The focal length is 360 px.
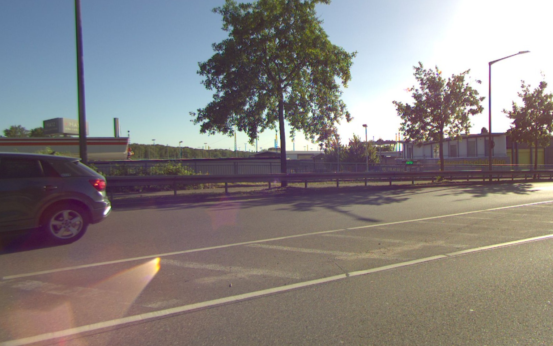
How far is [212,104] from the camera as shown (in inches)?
567

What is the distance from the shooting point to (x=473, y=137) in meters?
46.6

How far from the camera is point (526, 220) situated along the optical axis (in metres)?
8.82

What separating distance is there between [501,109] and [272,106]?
79.2ft

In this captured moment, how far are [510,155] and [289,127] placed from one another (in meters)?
43.4

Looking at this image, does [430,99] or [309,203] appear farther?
[430,99]

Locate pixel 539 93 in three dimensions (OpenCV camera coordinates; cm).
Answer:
(2183, -628, 2790)

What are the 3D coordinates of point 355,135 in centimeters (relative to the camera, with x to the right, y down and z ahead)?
(1110, -509, 4893)

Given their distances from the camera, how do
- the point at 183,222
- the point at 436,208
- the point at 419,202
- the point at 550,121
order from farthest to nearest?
the point at 550,121, the point at 419,202, the point at 436,208, the point at 183,222

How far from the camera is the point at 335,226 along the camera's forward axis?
7816 mm

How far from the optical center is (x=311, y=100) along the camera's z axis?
725 inches

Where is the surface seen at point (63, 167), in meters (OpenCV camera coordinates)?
(-3.91, -0.10, 6.84)

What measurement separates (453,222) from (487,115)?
20516mm

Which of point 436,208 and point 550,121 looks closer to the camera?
point 436,208

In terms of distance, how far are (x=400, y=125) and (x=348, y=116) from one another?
800cm

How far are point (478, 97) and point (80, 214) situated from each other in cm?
2205

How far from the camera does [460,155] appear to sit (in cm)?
4599

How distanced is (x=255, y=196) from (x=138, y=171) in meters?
6.49

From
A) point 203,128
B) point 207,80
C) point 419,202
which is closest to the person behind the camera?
point 419,202

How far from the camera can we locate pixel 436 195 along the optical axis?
1451 cm

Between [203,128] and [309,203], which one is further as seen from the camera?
[203,128]

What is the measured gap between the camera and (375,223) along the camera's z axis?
8219mm

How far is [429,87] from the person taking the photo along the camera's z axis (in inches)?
945
